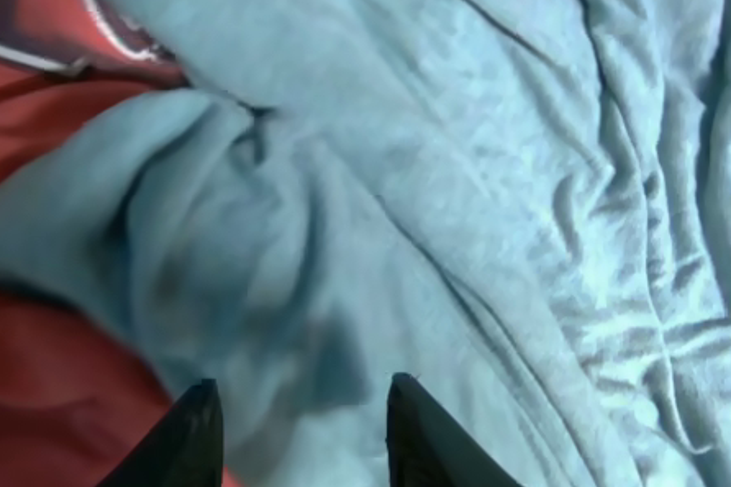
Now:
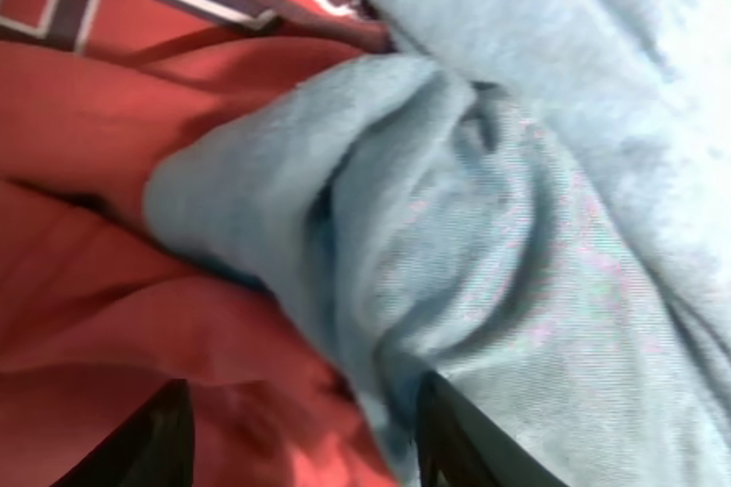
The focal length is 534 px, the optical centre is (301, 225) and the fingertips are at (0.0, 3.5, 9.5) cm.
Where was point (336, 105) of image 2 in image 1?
[118, 138]
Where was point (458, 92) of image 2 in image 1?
[228, 118]
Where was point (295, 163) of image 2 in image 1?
[82, 190]
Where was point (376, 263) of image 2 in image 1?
[168, 268]
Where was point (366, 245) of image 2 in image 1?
[155, 252]
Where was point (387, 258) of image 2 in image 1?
[179, 263]
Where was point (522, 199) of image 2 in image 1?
[293, 201]
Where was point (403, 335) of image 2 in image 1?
[201, 326]
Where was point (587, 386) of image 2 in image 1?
[371, 351]
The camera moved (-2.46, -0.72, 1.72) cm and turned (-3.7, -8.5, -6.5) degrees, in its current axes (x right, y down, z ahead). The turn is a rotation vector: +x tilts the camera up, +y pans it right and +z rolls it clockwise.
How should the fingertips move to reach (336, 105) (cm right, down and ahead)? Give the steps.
Same point in image 1: (118, 138)
Lens distortion: small
With the camera's turn undone = (118, 138) rotated by (3.7, 8.5, 6.5) degrees = (213, 91)
Parallax in x = 213 − 336 = -123 px
Pixels from centre = 213 − 301 = -88 px
Depth = (focal length × move right − pixels from centre × move ahead) / parallax = (534 × (-2.46) − (-88) × 1.72) / (-123) = (-1313.64 − (-151.36)) / (-123) = -1162.28 / (-123) = 9.4 cm
Right of the camera = (x − centre x) × depth / focal length = (336 − 301) × 9.4 / 534 = 0.6 cm
Down from the camera = (y − centre y) × depth / focal length = (105 − 225) × 9.4 / 534 = -2.1 cm
Offset = (right, down, depth) − fingertips = (0.6, -2.1, 9.4) − (0.0, 3.5, 9.5) = (0.6, -5.6, -0.1) cm
Is that point where the fingertips would close? no
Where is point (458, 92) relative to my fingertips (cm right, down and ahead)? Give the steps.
Same point in image 1: (228, 118)
Lens distortion: small
With the camera's turn undone = (228, 118) rotated by (3.7, 8.5, 6.5) degrees = (322, 79)
Parallax in x = 322 − 458 = -136 px
Pixels from centre = 322 − 301 = 21 px
Depth = (focal length × move right − pixels from centre × move ahead) / parallax = (534 × (-2.46) − 21 × 1.72) / (-136) = (-1313.64 − 36.12) / (-136) = -1349.76 / (-136) = 9.9 cm
Right of the camera = (x − centre x) × depth / focal length = (458 − 301) × 9.9 / 534 = 2.9 cm
Down from the camera = (y − centre y) × depth / focal length = (92 − 225) × 9.9 / 534 = -2.5 cm
Offset = (right, down, depth) − fingertips = (2.9, -2.5, 9.9) − (0.0, 3.5, 9.5) = (2.9, -6.0, 0.4) cm
Is that point where the fingertips would close? no
